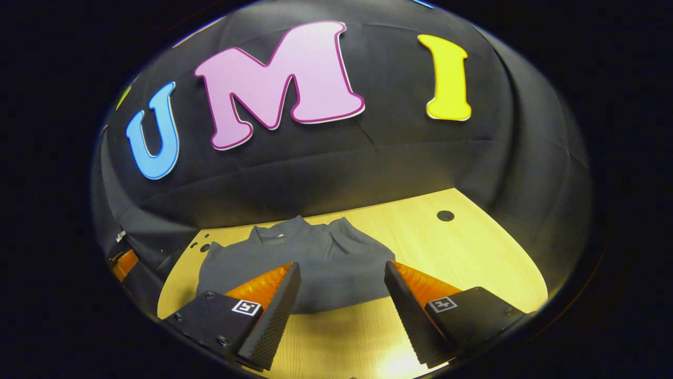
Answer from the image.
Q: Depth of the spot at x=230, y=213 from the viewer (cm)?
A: 50.9 centimeters, roughly.
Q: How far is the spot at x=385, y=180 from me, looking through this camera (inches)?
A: About 18.6 inches.
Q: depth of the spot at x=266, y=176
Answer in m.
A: 0.410 meters.
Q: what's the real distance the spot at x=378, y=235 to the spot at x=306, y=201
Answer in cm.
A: 23.5 centimeters or so.
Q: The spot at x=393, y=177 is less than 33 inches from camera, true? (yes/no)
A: yes
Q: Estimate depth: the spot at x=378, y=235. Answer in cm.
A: Somewhere near 43.0 centimeters.
